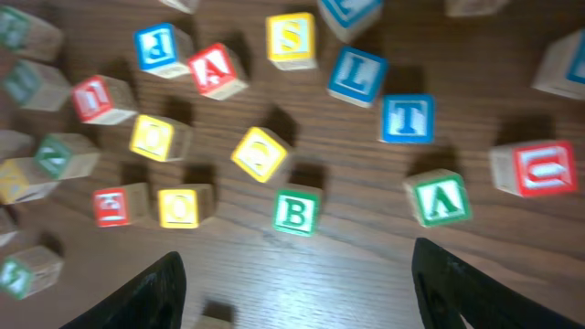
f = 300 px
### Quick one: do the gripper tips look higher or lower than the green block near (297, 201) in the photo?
Lower

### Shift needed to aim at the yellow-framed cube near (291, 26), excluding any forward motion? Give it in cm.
0.0 cm to the right, 7.2 cm up

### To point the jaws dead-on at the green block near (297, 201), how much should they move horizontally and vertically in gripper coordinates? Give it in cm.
0.5 cm to the right, 3.9 cm down

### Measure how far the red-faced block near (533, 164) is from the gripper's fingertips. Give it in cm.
Roughly 17.0 cm

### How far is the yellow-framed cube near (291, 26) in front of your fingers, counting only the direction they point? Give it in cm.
Roughly 14.7 cm

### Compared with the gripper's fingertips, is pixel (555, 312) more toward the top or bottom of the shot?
Bottom

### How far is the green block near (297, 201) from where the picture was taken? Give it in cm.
Roughly 20.6 cm

